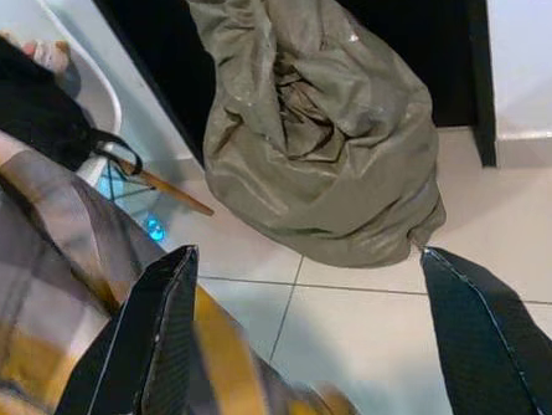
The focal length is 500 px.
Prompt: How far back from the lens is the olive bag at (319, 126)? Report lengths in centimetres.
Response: 93.3

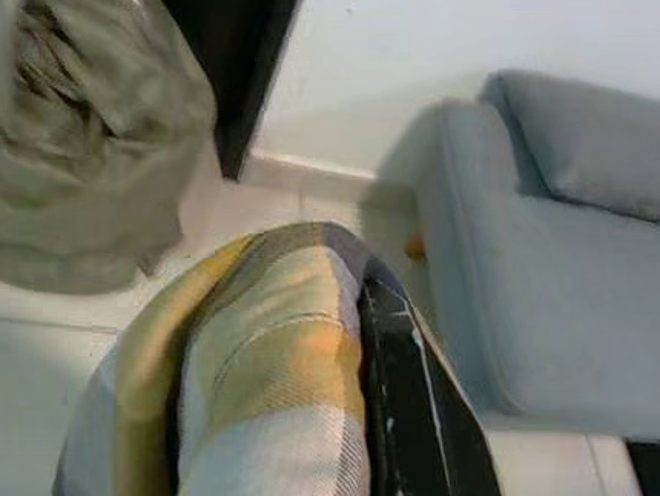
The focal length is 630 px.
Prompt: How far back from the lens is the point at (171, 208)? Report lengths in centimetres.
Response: 94.7

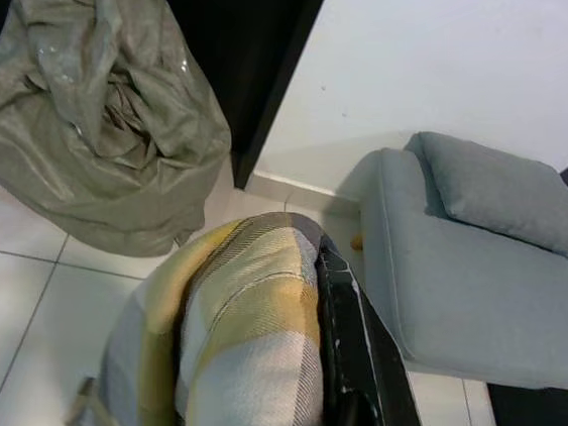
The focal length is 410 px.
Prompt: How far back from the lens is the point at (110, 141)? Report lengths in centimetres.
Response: 78.5

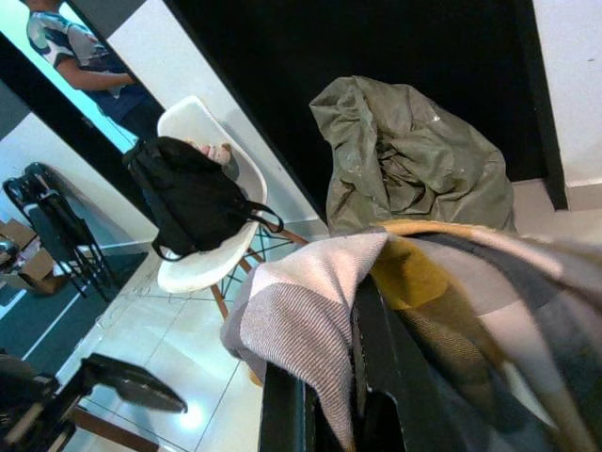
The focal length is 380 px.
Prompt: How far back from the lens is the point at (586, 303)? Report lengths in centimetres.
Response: 10.5

